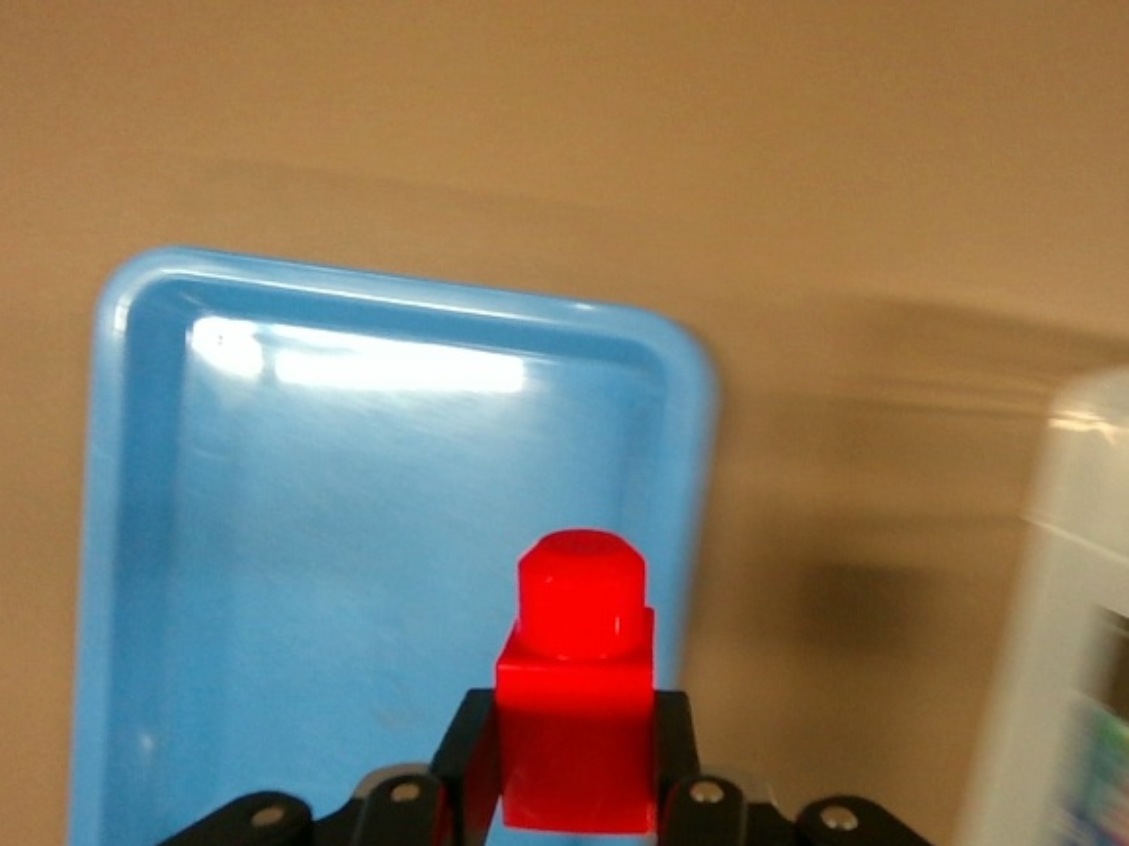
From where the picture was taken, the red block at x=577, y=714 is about 14.6 cm away.
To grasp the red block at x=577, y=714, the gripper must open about 3.0 cm.
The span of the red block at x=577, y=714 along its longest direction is 6.1 cm.
